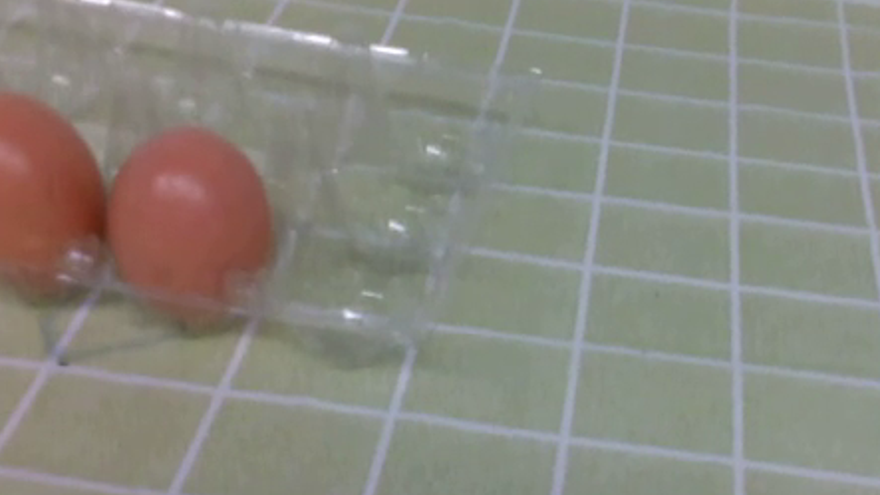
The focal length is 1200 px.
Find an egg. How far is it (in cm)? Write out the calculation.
Pixel: (189, 205)
Opposite edges: (137, 289), (242, 154)
Size in pixels = √((242 - 137)² + (289 - 154)²) = 171 px
Physical size ≈ 4.8 cm
Depth = focal length × physical size / size in pixels = 1200 × 4.8 / 171 = 33.7 cm
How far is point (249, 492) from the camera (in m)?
0.308
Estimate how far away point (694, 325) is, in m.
0.377
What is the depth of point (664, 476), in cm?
32.7
